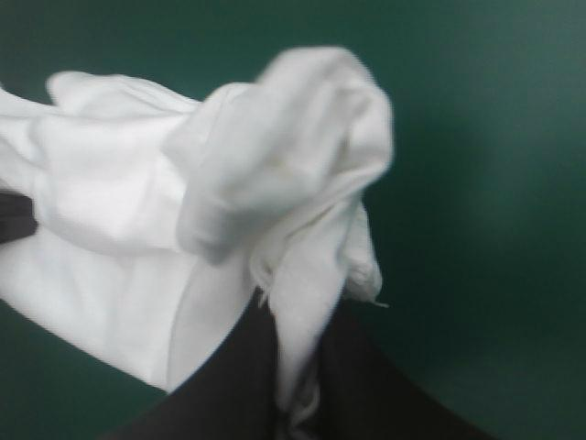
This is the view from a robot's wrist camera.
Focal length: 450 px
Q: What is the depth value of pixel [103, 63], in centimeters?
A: 24.6
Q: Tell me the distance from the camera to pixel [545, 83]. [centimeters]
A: 14.0
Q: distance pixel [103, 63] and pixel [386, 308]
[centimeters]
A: 19.4
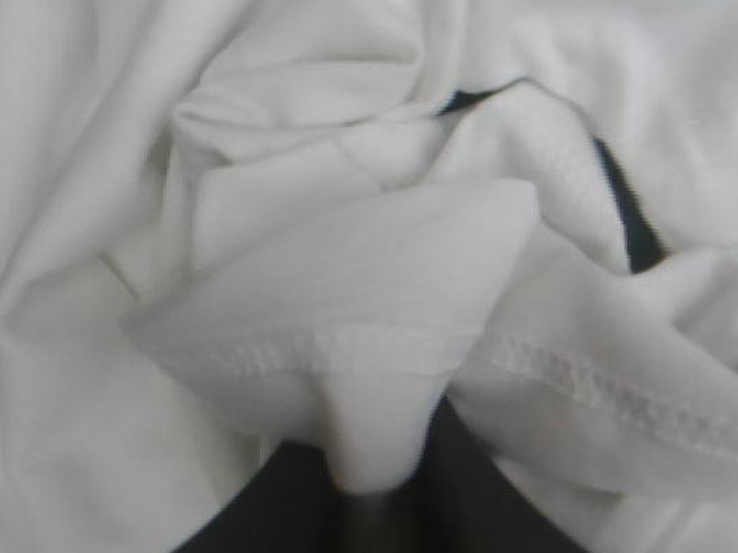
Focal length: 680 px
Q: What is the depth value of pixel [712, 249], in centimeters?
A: 12.8
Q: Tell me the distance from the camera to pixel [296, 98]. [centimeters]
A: 13.3
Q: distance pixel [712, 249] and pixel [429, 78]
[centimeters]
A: 6.2
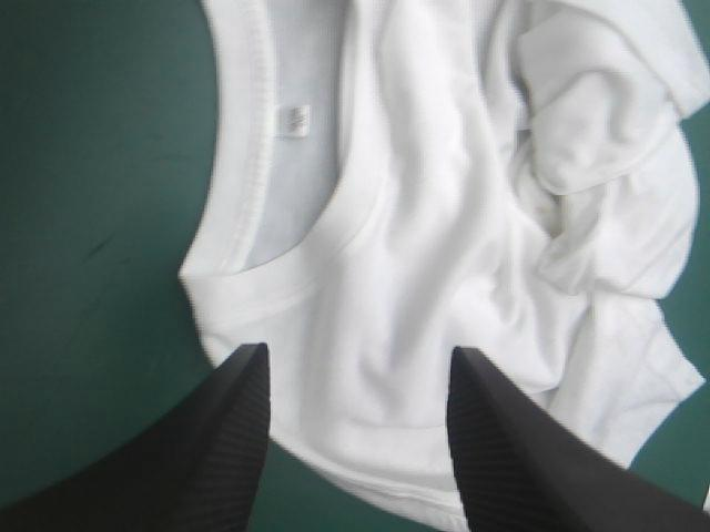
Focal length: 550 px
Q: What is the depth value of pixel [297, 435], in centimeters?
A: 26.8
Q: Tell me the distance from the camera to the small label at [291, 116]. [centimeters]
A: 25.3
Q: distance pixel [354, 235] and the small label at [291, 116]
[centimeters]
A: 6.3
